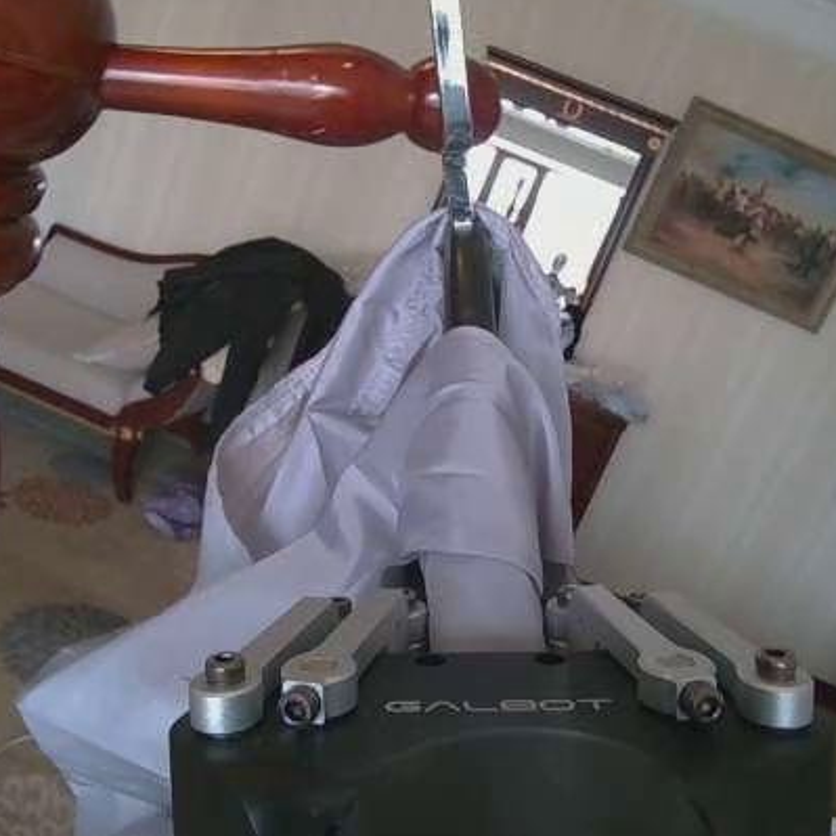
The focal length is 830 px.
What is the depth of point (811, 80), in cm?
299.4
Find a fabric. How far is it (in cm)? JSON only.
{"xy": [231, 298], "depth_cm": 258.2}
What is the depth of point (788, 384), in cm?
322.4
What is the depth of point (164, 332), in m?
2.701
